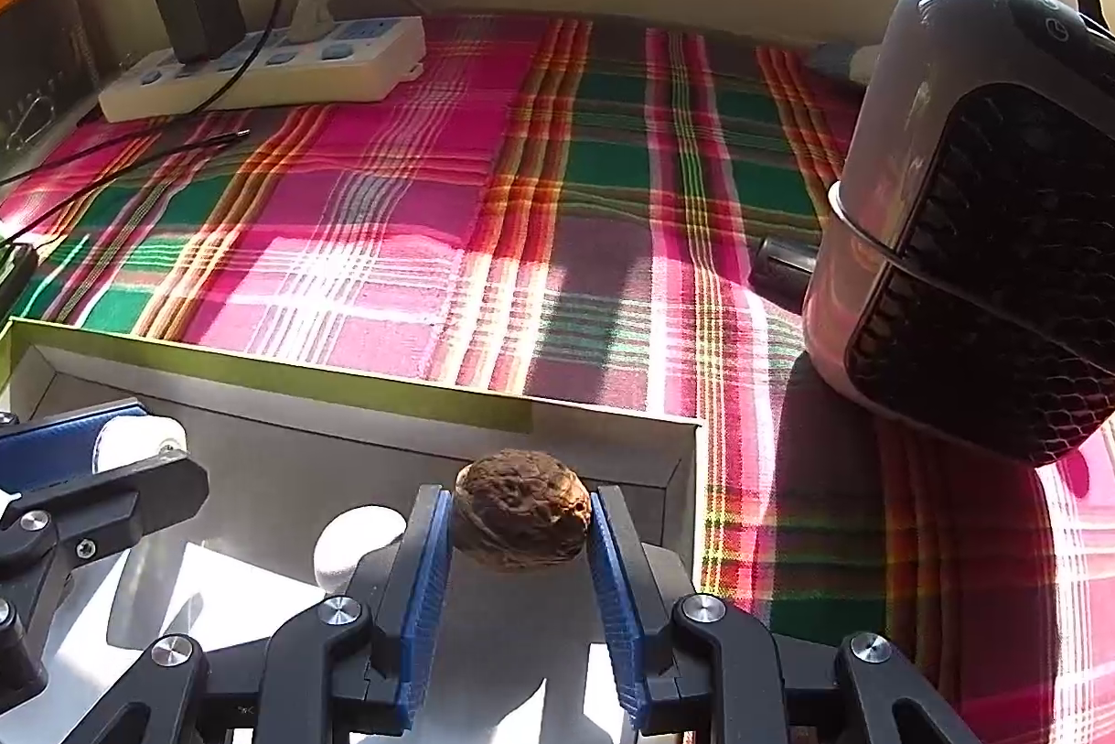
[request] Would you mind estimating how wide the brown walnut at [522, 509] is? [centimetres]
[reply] approximately 2.8 centimetres
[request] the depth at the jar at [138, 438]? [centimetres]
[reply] approximately 12.2 centimetres
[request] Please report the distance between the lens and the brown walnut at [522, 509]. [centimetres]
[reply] approximately 10.7 centimetres
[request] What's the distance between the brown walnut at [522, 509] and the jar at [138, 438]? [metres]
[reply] approximately 0.100 metres
